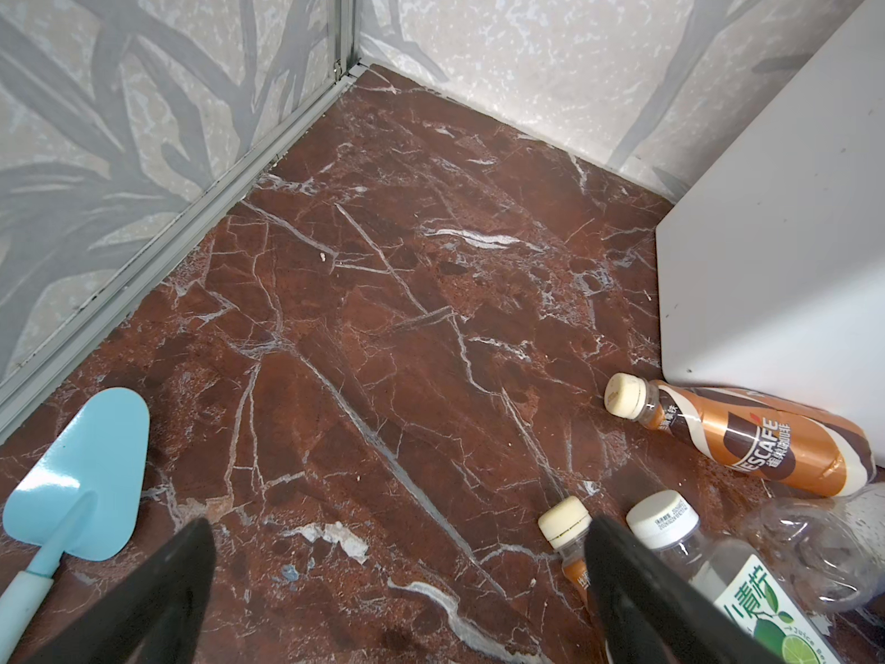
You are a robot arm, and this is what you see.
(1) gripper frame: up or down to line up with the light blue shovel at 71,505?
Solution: down
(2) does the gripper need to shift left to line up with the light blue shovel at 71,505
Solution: yes
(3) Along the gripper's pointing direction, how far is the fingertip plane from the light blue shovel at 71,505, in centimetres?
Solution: around 10.0 cm
